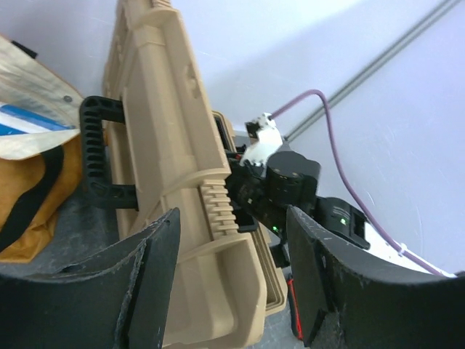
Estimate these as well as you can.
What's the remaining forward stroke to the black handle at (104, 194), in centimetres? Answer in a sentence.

Counting only the direction the gripper points, the black handle at (104, 194) is ahead of the jaw tips by 8.8 centimetres.

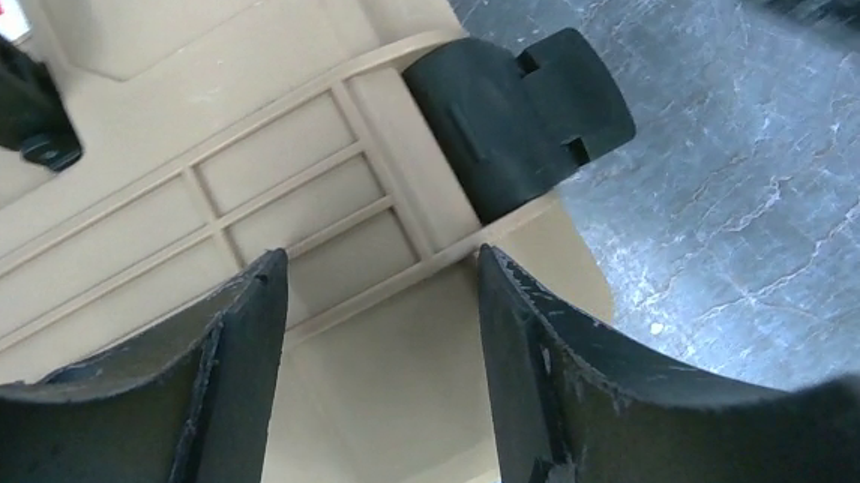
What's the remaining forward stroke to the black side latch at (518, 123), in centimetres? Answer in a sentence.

Counting only the direction the gripper points, the black side latch at (518, 123) is ahead of the jaw tips by 4.2 centimetres.

